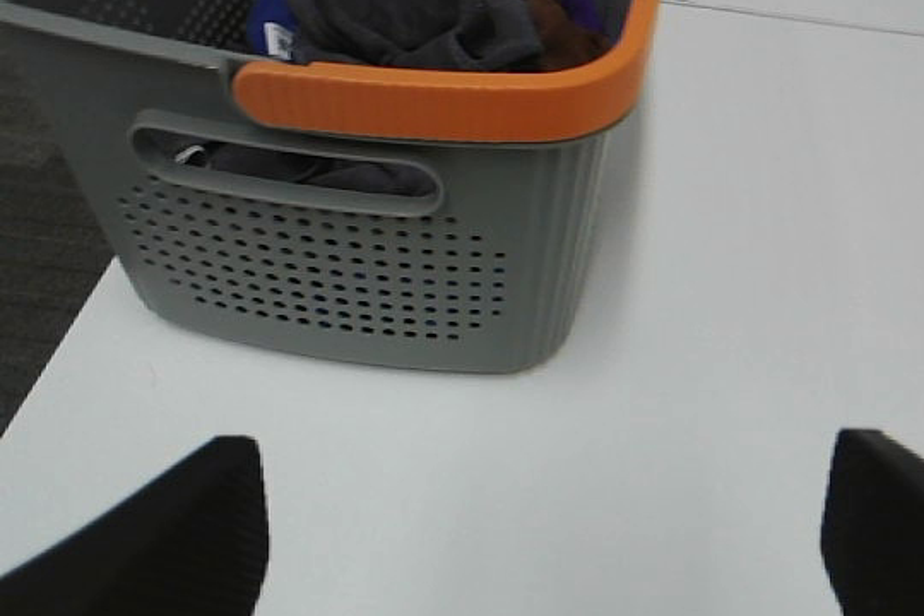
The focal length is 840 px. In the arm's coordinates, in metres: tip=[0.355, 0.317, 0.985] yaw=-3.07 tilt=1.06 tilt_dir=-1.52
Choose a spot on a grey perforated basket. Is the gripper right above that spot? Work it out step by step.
Grey perforated basket: at (457, 278)
Spot straight below the gripper: below the image
Gap right in the image ≈ -0.025 m
Gap up in the image ≈ 0.183 m
Image right, in the arm's axes = (cos(yaw), sin(yaw)) = (cos(-3.07), sin(-3.07)) = (-0.997, -0.072)
Image up, in the arm's axes = (-sin(yaw), cos(yaw)) = (0.072, -0.997)
Move = gap right × image right + gap up × image up = -0.025 × (-0.997, -0.072) + 0.183 × (0.072, -0.997) = (0.038, -0.181) m
Target = tip + move = (0.355, 0.317) + (0.038, -0.181) = (0.393, 0.136) m
Distance to move = √(0.038² + (-0.181)²) = 0.185 m
Lined up (within 0.02 m)? 0.185 ≥ 0.02, so no
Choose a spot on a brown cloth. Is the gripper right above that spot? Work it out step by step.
Brown cloth: at (572, 47)
Spot straight below the gripper: below the image
Gap right in the image ≈ 0.030 m
Gap up in the image ≈ 0.367 m
Image right, in the arm's axes = (cos(yaw), sin(yaw)) = (cos(-3.07), sin(-3.07)) = (-0.997, -0.072)
Image up, in the arm's axes = (-sin(yaw), cos(yaw)) = (0.072, -0.997)
Move = gap right × image right + gap up × image up = 0.030 × (-0.997, -0.072) + 0.367 × (0.072, -0.997) = (-0.003, -0.368) m
Target = tip + move = (0.355, 0.317) + (-0.003, -0.368) = (0.352, -0.051) m
Distance to move = √((-0.003)² + (-0.368)²) = 0.368 m
Lined up (within 0.02 m)? 0.368 ≥ 0.02, so no
